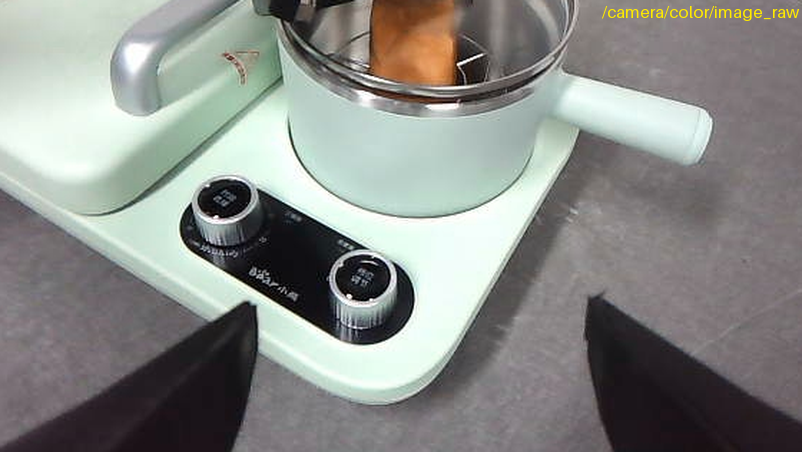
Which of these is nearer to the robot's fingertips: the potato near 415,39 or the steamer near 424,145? steamer
